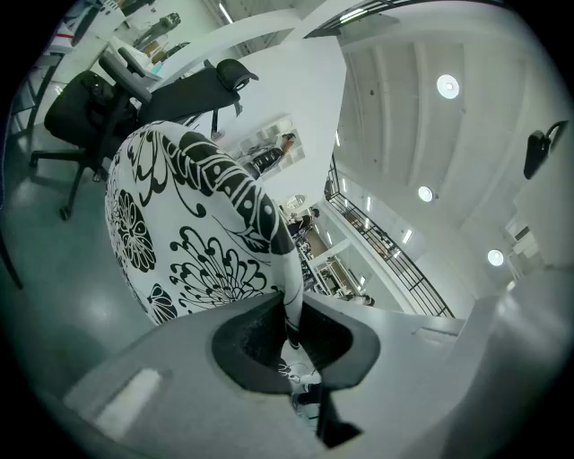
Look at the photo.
**Question:** what depth is the cushion near <194, 224> at
[A] 0.3 feet [B] 0.6 feet
**Answer:** A

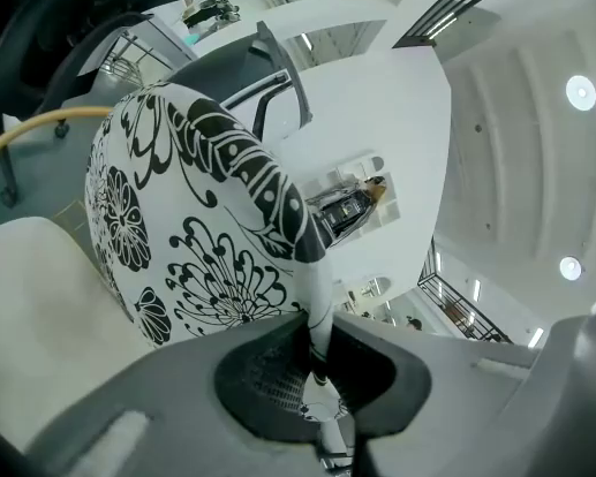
**Question:** what depth is the spot at <372, 241> at
[A] 32.7 feet [B] 3.8 feet [C] 7.7 feet [D] 15.9 feet
**Answer:** C

